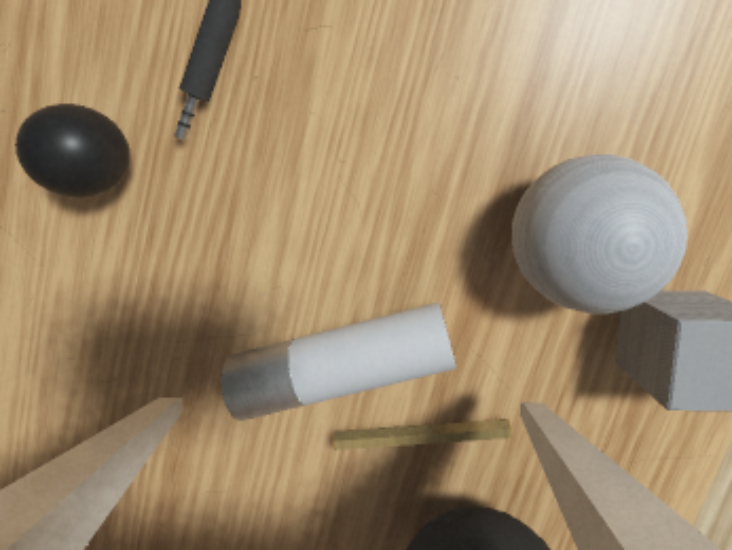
1. Could you estimate how far the battery at column 337, row 362 is from the camera? Tell me briefly.
The camera is 0.130 m from the battery at column 337, row 362.
2. Where along the depth axis is the plug at column 210, row 49, counting from the camera? Tell me briefly.
Roughly 0.123 m.
3. Depth to the block at column 699, row 352, please. Tell me briefly.
It's 0.109 m away.
